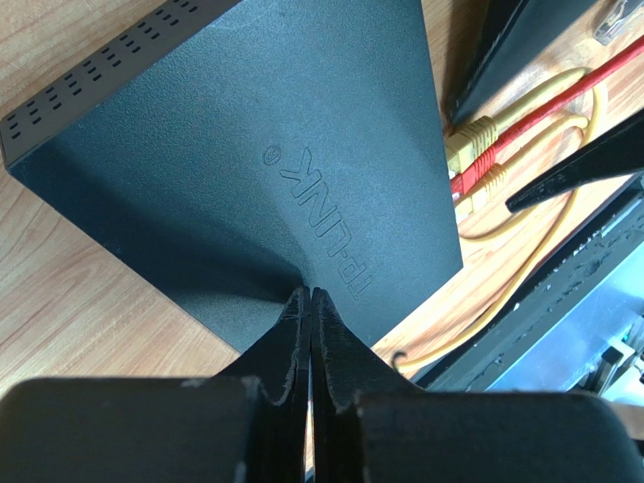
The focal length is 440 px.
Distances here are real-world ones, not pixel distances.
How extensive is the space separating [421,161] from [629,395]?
1092 millimetres

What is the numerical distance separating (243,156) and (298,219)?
3.0cm

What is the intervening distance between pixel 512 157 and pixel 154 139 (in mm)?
174

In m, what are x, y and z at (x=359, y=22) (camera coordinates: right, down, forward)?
(0.009, -0.052, 0.104)

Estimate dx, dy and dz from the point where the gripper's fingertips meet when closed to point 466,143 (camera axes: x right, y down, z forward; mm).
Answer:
(61, -59, 24)

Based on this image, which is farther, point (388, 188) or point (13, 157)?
point (388, 188)

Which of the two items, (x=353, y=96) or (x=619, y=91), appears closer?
(x=353, y=96)

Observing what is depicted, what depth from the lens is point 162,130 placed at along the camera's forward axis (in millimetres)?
92

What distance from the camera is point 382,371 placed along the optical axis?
81mm

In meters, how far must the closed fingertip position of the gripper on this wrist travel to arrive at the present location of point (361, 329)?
0.046

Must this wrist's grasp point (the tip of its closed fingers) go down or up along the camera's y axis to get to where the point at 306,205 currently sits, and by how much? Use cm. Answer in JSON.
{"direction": "up", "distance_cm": 3.1}

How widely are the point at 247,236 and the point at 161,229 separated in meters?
0.025

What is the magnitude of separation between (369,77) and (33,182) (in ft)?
0.269

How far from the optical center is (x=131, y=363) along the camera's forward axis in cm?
16.0

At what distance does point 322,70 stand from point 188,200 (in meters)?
0.045

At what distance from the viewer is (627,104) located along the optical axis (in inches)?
10.84

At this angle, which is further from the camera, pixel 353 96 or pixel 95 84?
pixel 353 96

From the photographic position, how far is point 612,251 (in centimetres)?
42.9

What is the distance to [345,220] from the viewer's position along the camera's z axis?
142 millimetres

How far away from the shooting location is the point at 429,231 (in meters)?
0.175

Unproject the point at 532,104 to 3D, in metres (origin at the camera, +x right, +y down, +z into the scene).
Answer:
(0.093, -0.061, 0.193)

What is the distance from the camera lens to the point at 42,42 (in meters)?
0.093

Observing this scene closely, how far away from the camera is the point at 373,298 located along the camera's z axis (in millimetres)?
178

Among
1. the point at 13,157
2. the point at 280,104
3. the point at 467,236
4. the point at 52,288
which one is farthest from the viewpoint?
the point at 467,236

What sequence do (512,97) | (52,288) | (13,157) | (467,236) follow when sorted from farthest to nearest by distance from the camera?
(467,236), (512,97), (52,288), (13,157)

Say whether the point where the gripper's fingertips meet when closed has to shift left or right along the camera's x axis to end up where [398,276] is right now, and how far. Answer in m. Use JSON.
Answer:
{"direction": "right", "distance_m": 0.035}

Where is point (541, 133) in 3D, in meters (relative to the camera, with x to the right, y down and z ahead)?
(0.113, -0.055, 0.225)
